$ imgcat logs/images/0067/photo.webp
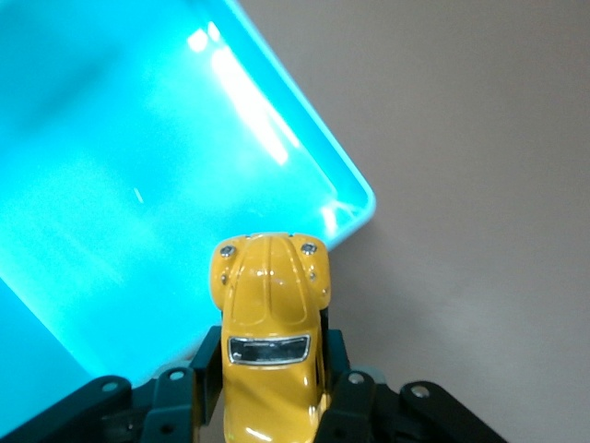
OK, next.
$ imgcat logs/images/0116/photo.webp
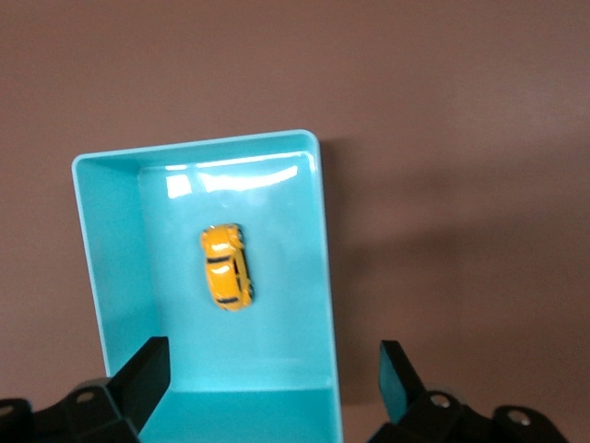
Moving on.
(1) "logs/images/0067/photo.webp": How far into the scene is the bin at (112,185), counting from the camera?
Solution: Looks like 326mm.
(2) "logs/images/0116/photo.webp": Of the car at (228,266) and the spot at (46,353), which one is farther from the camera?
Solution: The spot at (46,353) is further away.
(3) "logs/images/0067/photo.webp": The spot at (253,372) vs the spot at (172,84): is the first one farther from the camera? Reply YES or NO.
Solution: NO
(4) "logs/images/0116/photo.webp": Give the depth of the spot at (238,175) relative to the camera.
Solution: The depth is 433mm.
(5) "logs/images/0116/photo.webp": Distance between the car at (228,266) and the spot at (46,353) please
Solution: I get 308mm.
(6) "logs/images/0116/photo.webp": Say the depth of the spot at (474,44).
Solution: Roughly 387mm from the viewpoint.
